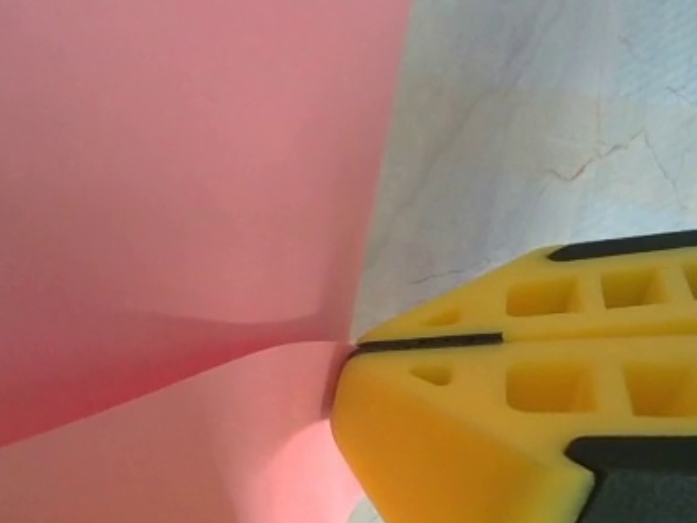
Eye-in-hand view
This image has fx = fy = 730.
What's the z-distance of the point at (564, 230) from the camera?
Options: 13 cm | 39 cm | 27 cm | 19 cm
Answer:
19 cm
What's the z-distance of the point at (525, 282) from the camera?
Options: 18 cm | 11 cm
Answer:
11 cm
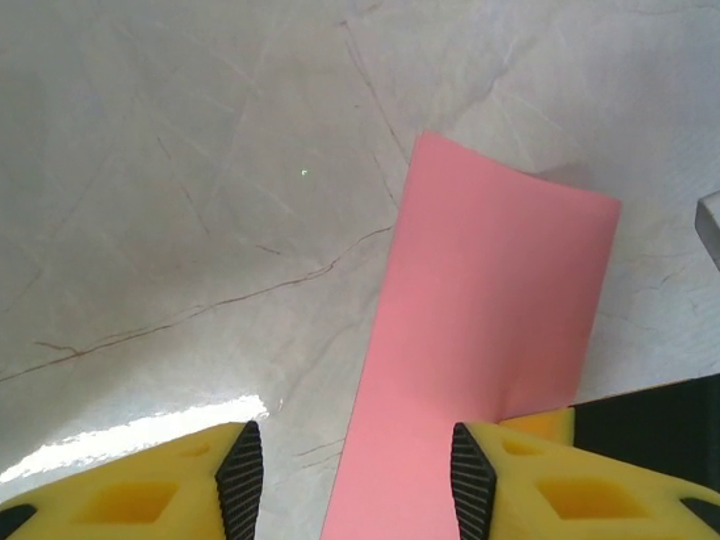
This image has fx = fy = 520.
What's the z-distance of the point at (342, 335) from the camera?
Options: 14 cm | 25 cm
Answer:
14 cm
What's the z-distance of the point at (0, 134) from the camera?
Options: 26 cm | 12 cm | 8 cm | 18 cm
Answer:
8 cm
